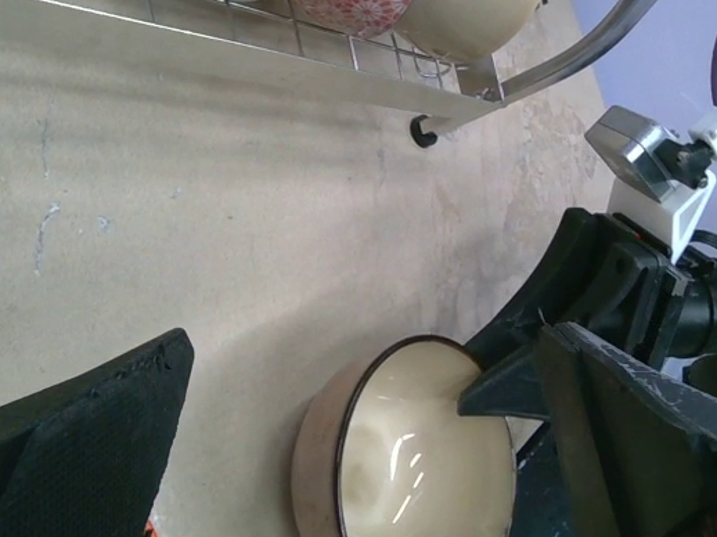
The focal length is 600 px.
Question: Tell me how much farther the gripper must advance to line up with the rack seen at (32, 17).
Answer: Approx. 101 mm.

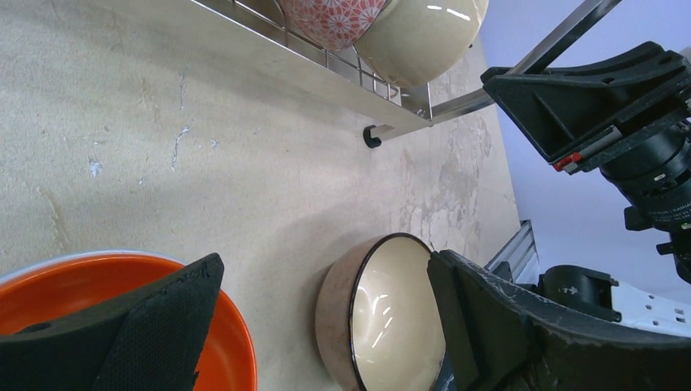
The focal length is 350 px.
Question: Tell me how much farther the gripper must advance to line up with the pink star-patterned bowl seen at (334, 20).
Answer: Approx. 152 mm.

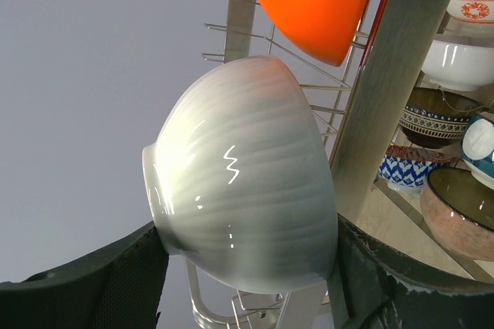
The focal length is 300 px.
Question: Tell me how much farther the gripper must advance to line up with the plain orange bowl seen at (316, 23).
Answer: Approx. 23 mm.

